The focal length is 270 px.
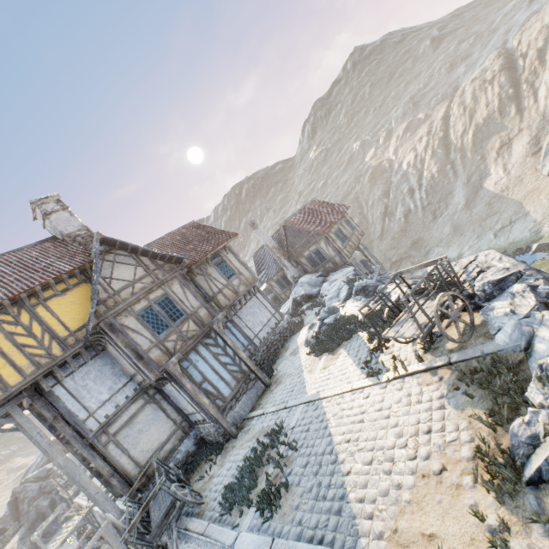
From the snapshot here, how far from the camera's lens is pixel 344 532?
4840 mm

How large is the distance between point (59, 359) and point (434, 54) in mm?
102531

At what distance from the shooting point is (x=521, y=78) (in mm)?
36094

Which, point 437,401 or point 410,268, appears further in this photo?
point 410,268

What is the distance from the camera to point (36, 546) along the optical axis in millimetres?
34250

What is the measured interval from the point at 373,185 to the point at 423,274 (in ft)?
94.8

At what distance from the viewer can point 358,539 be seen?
4570 millimetres

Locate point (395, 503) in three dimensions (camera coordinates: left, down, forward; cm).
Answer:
(-203, 385, 462)

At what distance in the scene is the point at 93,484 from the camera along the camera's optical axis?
398 inches

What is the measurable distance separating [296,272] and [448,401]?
63.5 ft

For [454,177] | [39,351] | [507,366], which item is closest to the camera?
[507,366]

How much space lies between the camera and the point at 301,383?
424 inches

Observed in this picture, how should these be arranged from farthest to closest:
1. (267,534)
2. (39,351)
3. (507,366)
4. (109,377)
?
(109,377) → (39,351) → (267,534) → (507,366)

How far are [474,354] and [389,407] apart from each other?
2183 mm

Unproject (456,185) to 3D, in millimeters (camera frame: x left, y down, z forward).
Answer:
(-24861, -12109, 37438)

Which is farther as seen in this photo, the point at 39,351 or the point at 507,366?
the point at 39,351

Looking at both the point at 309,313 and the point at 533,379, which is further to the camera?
the point at 309,313

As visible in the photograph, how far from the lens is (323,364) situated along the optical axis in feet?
35.0

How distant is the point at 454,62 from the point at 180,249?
247 ft

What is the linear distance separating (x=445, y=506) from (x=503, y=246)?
29.5 meters

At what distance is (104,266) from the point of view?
11.6 m

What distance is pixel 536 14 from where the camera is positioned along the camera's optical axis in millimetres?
40062

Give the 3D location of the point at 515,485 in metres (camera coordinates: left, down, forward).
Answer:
(-3.14, 2.75, 3.57)
